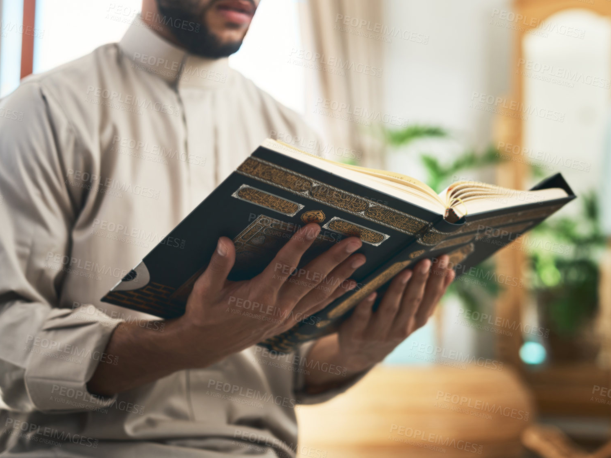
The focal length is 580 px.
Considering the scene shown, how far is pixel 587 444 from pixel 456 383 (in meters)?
1.67

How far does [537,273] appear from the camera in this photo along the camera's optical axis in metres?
3.79

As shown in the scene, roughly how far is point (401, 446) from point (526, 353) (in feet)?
6.15

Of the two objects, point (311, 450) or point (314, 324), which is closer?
point (314, 324)

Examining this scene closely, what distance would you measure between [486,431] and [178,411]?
1.96 metres

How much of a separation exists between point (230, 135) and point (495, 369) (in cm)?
212

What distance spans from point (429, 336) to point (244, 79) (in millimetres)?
2820

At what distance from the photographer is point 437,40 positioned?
427 centimetres

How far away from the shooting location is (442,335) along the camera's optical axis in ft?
10.2

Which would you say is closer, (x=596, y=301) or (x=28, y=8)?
(x=28, y=8)

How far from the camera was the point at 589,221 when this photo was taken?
12.3ft

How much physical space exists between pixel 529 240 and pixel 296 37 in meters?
2.03

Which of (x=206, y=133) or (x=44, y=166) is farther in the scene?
(x=206, y=133)

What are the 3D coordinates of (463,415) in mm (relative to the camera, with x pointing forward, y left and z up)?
(2422, -663, -786)

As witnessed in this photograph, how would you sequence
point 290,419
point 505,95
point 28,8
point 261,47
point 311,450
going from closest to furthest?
point 290,419 → point 311,450 → point 28,8 → point 261,47 → point 505,95

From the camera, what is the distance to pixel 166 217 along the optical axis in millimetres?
917

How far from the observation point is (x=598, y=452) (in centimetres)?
308

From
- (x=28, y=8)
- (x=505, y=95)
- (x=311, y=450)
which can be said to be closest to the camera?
(x=311, y=450)

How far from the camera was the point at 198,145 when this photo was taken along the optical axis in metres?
1.00

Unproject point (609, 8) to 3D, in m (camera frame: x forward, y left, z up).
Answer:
(3.84, -2.02, 1.47)

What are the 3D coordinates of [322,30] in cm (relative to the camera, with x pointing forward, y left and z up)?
(373, -11, 129)

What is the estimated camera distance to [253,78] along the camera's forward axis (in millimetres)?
3392

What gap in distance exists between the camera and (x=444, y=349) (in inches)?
157
